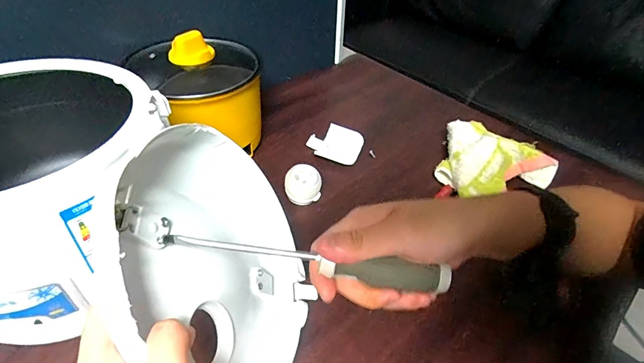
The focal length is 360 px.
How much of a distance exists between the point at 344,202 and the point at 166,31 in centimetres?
47.6

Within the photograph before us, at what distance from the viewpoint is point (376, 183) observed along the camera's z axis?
0.512 m

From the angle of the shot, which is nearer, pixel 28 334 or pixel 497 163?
pixel 28 334

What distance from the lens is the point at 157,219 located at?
0.792 ft

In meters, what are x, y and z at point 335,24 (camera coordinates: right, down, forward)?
(0.028, -0.326, 0.755)

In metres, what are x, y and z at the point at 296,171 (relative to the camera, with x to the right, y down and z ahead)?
(-0.032, -0.013, 0.457)

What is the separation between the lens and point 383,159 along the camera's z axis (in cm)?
55.0

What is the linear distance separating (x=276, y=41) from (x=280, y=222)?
48.2cm

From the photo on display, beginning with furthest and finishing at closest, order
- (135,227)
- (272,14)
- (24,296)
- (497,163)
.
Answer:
(272,14) > (497,163) > (24,296) > (135,227)

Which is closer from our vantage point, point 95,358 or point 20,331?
point 95,358

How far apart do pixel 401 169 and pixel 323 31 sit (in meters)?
0.385

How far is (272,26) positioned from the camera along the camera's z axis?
0.702 meters

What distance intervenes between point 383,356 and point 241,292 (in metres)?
0.145

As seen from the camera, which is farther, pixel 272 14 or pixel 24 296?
pixel 272 14

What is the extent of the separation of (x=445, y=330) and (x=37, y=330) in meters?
0.349

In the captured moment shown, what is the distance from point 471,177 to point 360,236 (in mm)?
308

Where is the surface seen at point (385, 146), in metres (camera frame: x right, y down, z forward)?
(0.102, -0.056, 0.578)

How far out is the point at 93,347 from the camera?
0.625ft

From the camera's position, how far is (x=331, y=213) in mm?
461

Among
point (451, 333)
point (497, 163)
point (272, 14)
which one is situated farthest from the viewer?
point (272, 14)

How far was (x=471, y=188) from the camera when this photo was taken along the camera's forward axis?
47.5 cm

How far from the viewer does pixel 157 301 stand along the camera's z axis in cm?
22.2

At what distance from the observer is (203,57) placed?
0.456 m
